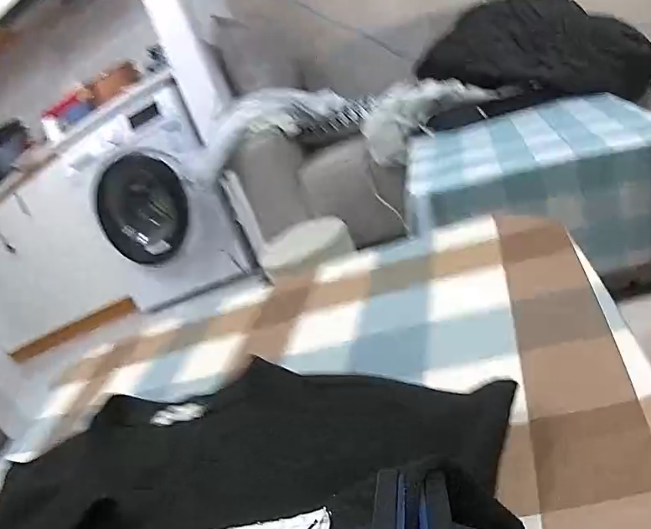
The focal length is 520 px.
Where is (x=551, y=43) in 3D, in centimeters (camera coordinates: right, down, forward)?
(70.7, -77.2, 149.1)

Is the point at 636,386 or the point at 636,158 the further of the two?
the point at 636,158

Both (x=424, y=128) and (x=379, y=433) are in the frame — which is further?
(x=424, y=128)

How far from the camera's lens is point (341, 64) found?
233.6cm

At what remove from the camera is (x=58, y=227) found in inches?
90.78

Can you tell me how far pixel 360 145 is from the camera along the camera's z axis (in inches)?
68.86

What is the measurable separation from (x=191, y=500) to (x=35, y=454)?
1.020ft

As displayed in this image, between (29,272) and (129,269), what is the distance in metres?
0.63

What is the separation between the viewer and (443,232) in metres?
0.57

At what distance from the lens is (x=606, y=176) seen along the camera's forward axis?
3.085 feet

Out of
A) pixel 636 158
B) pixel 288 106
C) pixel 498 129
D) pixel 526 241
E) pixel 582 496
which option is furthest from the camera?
pixel 288 106

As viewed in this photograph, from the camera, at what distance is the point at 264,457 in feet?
1.08

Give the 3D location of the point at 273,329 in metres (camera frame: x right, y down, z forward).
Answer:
(-0.053, 0.064, 0.517)

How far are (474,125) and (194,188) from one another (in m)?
1.26

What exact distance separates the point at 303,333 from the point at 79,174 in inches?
84.04

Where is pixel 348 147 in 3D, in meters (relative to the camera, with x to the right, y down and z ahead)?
(0.071, -0.414, 1.797)

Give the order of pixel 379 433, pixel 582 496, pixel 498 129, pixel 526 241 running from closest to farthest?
1. pixel 582 496
2. pixel 379 433
3. pixel 526 241
4. pixel 498 129

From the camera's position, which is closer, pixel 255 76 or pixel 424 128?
pixel 424 128

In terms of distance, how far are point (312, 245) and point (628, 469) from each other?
5.110 ft

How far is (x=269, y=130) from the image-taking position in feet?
6.41

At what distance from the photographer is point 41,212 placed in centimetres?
228.1

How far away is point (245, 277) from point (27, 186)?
1.23m

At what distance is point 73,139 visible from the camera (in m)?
2.19
